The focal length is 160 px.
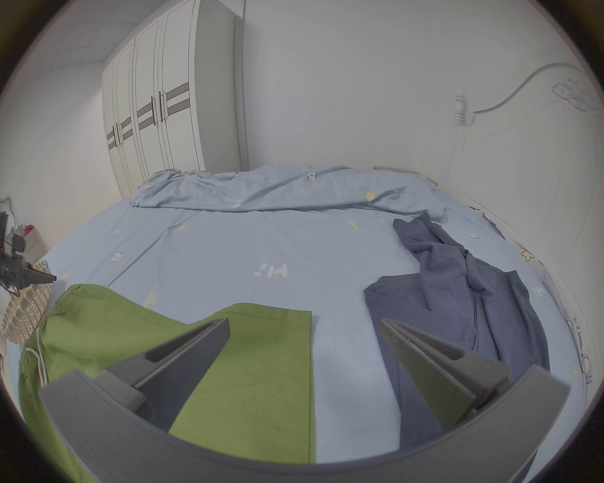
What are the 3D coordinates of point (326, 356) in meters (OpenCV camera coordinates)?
(0.025, 0.117, 0.147)

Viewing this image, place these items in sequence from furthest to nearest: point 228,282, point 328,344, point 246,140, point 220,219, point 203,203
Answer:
1. point 246,140
2. point 203,203
3. point 220,219
4. point 228,282
5. point 328,344

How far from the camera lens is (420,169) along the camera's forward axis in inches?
43.35

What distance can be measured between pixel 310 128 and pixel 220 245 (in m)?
1.27

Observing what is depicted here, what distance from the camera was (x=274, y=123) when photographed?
118.6 cm

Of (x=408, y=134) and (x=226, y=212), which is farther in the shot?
(x=408, y=134)

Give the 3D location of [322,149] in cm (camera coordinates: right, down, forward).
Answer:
(16.9, -75.3, 123.9)

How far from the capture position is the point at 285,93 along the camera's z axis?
1034 mm

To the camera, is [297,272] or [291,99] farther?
[291,99]

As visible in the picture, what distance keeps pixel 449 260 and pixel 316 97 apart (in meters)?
1.40

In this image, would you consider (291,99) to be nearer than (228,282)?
No

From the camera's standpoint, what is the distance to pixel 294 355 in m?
0.14

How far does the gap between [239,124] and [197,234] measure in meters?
1.38

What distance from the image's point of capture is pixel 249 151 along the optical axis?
1357mm

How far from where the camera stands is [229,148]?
1202mm

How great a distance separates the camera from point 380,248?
298 mm

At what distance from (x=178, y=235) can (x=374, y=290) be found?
426 mm

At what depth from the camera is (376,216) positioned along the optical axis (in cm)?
41.5

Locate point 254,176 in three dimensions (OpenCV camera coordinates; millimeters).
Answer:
(-178, -243, 579)

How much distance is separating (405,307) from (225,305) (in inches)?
9.17

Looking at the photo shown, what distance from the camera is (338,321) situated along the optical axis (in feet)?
0.59

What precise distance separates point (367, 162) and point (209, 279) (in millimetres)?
1387

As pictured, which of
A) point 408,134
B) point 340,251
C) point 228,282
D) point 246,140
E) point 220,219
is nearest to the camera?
point 228,282
